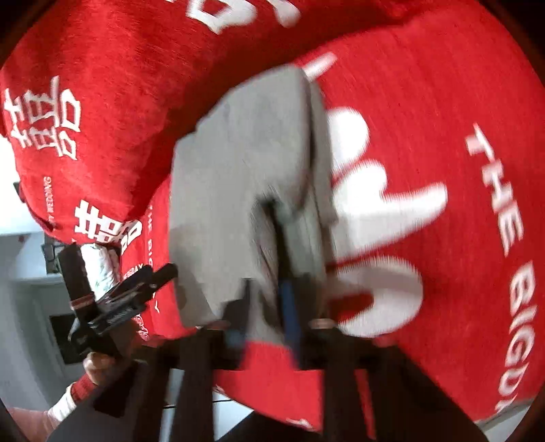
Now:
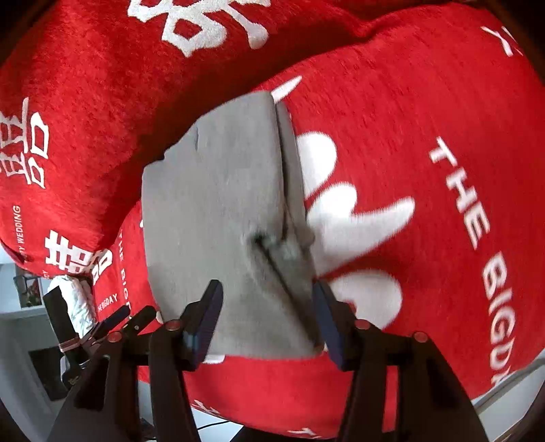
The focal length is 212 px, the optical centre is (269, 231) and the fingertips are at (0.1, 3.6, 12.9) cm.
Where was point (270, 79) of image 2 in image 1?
[301, 55]
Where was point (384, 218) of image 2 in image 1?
[413, 205]
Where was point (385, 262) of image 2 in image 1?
[410, 254]
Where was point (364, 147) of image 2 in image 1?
[397, 128]
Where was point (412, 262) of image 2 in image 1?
[438, 259]
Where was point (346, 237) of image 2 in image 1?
[372, 221]
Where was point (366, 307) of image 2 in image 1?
[383, 300]
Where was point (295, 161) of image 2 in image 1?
[323, 137]
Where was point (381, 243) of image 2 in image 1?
[407, 232]
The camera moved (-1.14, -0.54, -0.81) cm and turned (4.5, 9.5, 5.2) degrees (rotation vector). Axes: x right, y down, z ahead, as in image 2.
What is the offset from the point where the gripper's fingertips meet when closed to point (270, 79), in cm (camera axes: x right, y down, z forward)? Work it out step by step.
In image 1: (301, 55)
Lens distortion: too large to triangulate
Estimated depth ≈ 21.1 cm
Right of the camera ≈ 0.2 cm
Down from the camera ≈ -18.8 cm
Offset = (right, down, depth) − fingertips = (0.2, -18.8, 21.1) − (0.1, 3.6, 12.9) = (0.1, -22.4, 8.2) cm
Is that point where the fingertips would close? no
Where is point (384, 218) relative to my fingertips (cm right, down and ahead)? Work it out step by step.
In image 1: (413, 205)
Lens distortion: too large to triangulate
Estimated depth ≈ 14.3 cm
Right of the camera ≈ 8.7 cm
Down from the camera ≈ -1.0 cm
Offset = (right, down, depth) − fingertips = (8.7, -1.0, 14.3) − (0.1, 3.6, 12.9) = (8.6, -4.6, 1.4) cm
Is that point where the fingertips would close? no
